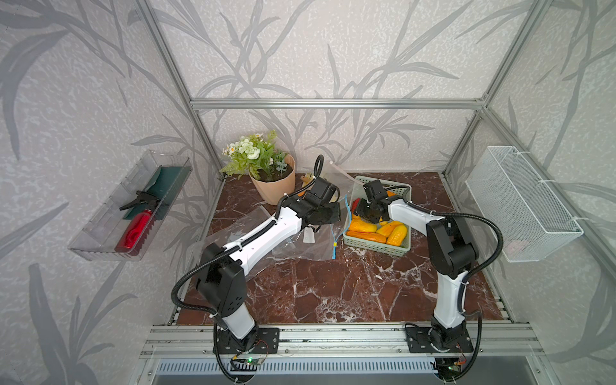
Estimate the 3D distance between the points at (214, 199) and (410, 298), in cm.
98.3
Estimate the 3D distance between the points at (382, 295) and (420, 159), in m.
0.722
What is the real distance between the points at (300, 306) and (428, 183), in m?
0.838
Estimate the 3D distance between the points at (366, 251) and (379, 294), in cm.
16.9
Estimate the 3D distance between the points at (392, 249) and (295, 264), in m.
0.379
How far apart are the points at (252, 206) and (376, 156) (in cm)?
66.0
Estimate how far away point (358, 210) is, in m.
0.906
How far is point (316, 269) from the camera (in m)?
0.907
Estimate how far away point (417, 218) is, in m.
0.617
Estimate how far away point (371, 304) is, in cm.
82.5
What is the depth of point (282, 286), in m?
0.865
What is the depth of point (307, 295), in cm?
84.5
